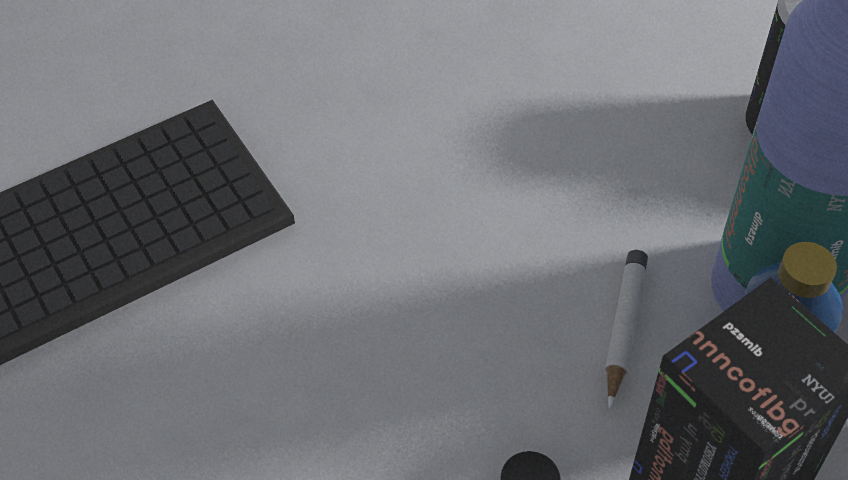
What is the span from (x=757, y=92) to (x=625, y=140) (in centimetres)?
10.1

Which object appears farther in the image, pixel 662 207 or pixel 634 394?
pixel 662 207

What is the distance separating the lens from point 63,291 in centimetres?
85.0

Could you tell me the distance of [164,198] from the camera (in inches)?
35.31

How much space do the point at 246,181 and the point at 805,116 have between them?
0.400 meters

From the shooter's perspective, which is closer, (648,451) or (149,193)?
(648,451)

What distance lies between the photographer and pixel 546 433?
0.803 m

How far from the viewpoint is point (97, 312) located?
0.851 meters

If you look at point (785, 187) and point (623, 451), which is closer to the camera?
point (785, 187)

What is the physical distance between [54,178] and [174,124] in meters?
0.095

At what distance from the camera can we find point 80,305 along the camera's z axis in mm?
847

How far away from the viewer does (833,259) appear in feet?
2.363

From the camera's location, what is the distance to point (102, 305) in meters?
0.849

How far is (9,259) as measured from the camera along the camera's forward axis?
0.867 meters

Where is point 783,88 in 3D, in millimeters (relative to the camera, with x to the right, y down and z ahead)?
(197, -83, 693)

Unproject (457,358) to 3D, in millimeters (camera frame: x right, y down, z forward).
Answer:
(22, 78, 836)

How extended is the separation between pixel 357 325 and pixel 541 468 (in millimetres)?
163

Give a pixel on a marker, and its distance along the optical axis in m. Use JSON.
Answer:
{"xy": [625, 321], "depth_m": 0.835}
